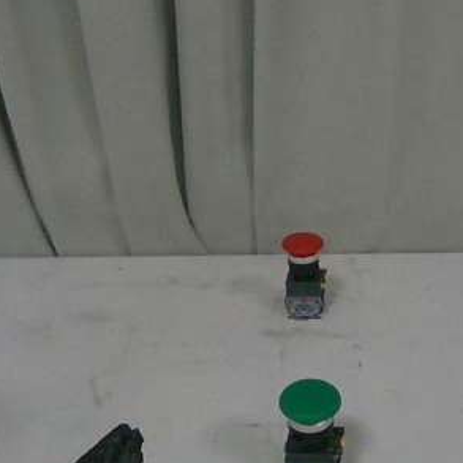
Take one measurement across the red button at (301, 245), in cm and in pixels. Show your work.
Real span ≈ 3.7 cm
Edges: (282, 245), (323, 245)
Span in the image = 323 - 282 = 41 px
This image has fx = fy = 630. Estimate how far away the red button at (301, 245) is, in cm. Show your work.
Distance from the camera = focal length · real span / span in the image = 630 · 3.7 / 41 = 56.9 cm
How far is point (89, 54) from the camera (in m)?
0.558
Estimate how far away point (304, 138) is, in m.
0.608
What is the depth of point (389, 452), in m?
0.446
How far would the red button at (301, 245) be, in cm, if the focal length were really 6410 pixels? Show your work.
Distance from the camera = focal length · real span / span in the image = 6410 · 3.7 / 41 = 578.5 cm
